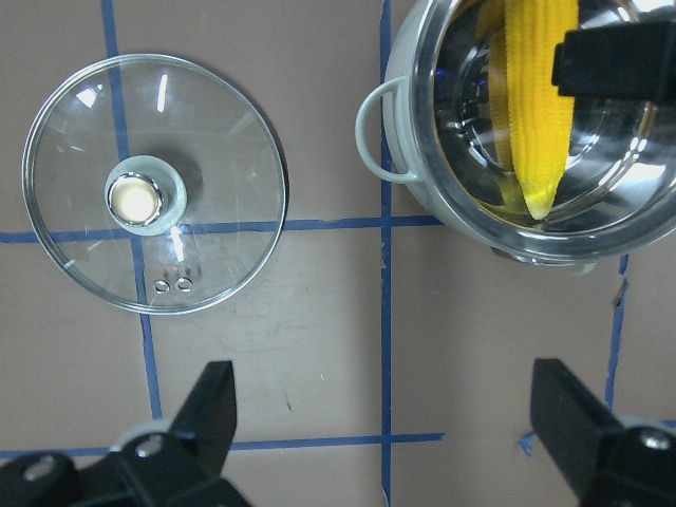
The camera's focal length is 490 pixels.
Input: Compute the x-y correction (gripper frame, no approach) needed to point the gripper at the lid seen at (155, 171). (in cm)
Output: left 17.8, then up 5.1
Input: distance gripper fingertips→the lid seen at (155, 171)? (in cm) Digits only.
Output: 32.6
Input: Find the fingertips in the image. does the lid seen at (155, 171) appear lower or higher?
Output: higher
